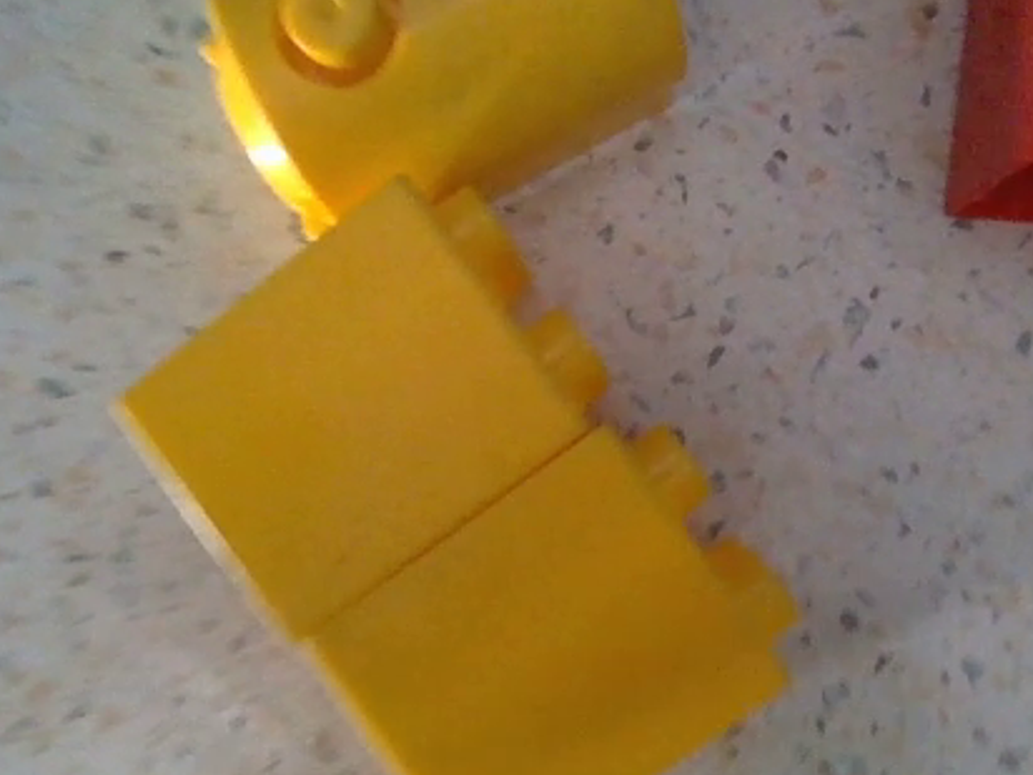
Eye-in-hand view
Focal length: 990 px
### What's the minimum gripper opening that fits around the yellow double brick?
3.6cm

### What length does the yellow double brick have?
6.2cm

### What's the depth to the yellow double brick?
9.8cm

